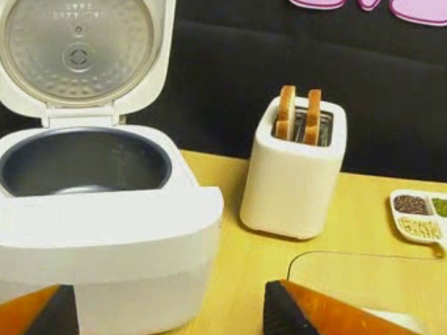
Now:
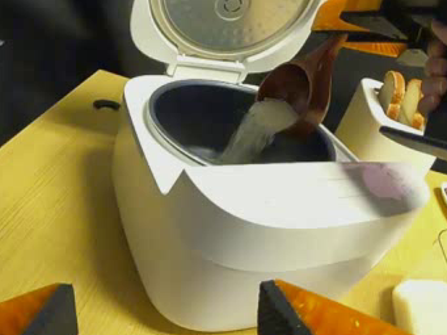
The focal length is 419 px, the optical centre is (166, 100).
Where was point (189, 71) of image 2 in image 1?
[62, 121]
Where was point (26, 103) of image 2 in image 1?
hidden
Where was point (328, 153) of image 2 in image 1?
[164, 179]
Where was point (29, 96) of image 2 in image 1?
hidden
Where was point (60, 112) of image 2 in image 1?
hidden
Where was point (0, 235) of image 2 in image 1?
out of view
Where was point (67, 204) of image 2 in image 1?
out of view
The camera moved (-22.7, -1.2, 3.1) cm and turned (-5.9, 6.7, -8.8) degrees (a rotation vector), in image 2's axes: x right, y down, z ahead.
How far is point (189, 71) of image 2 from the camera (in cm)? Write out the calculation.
In image 1: (62, 121)
Lens distortion: small
With the camera's turn undone = (62, 121) rotated by (5.9, -6.7, 8.8) degrees = (9, 57)
Shift in x = 9 − 189 = -180 px
Pixels from centre = 9 − 166 = -157 px
Depth = (focal length × move right − pixels from centre × move ahead) ÷ shift = (419 × (-22.7) − (-157) × 3.1) ÷ (-180) = (-9511.3 − (-486.7)) ÷ (-180) = -9024.6 ÷ (-180) = 50.1 cm
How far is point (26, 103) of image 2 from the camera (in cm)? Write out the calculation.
In image 1: hidden, so can't triangulate
Depth ≈ 90.9 cm
